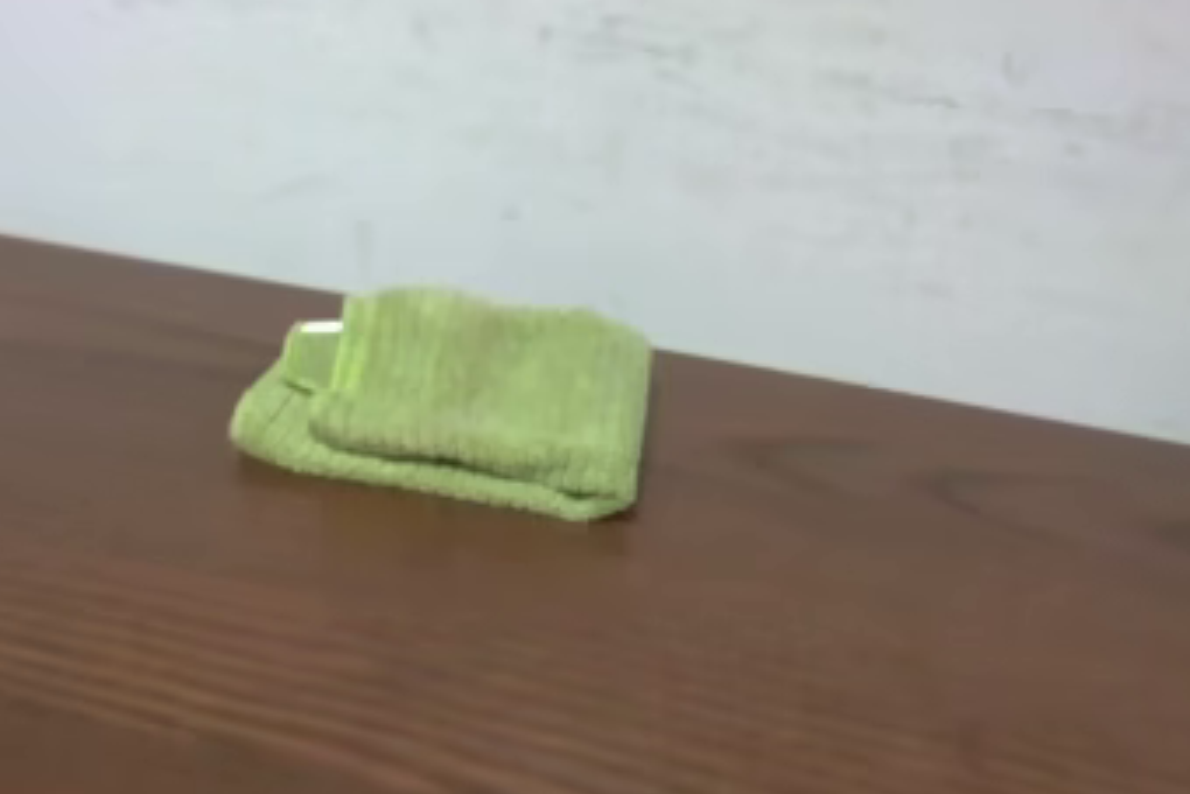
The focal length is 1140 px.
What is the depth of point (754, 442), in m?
0.544
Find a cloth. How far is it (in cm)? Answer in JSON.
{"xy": [470, 397], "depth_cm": 48.2}
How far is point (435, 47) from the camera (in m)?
0.576
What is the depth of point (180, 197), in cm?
63.4
